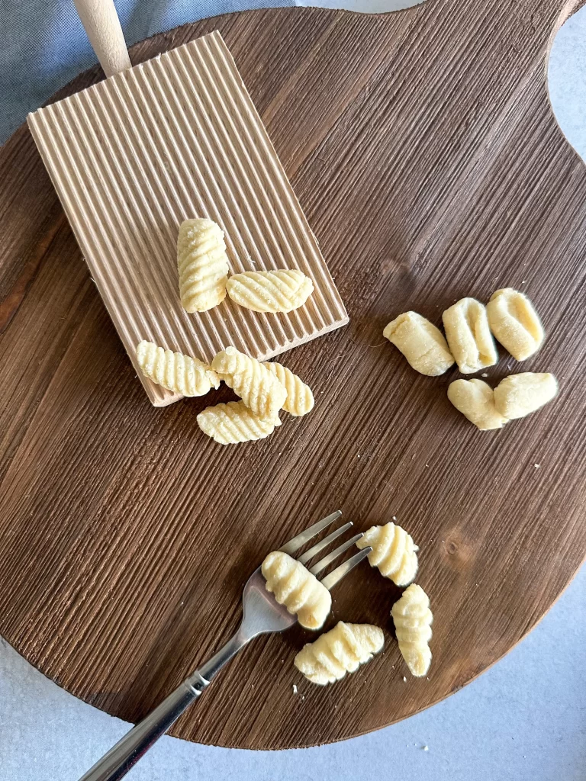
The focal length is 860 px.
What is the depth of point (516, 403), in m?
0.38
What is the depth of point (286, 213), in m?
0.38
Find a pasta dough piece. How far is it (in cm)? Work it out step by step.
Pixel: (201, 265)
Endpoints: (201, 220), (202, 311)
Apparent size = √((202 - 201)² + (311 - 220)²) = 91 px
Physical size ≈ 3.8 cm
Depth = focal length × physical size / apparent size = 860 × 3.8 / 91 = 35.9 cm
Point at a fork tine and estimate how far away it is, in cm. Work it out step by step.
Pixel: (308, 533)
Endpoints: (281, 552), (340, 511)
Apparent size = √((340 - 281)² + (552 - 511)²) = 72 px
Physical size ≈ 3.2 cm
Depth = focal length × physical size / apparent size = 860 × 3.2 / 72 = 38.2 cm
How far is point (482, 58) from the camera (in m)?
0.40
